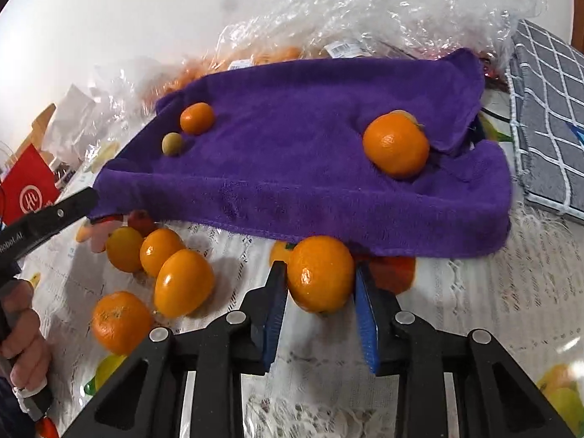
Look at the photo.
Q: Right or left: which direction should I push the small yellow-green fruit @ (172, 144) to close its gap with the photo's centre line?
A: Right
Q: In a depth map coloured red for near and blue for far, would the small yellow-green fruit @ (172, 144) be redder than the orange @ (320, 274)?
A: No
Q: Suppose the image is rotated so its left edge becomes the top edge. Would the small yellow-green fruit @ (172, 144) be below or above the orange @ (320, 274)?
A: Above
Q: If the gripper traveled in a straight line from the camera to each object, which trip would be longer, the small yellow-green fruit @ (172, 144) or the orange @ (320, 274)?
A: The small yellow-green fruit
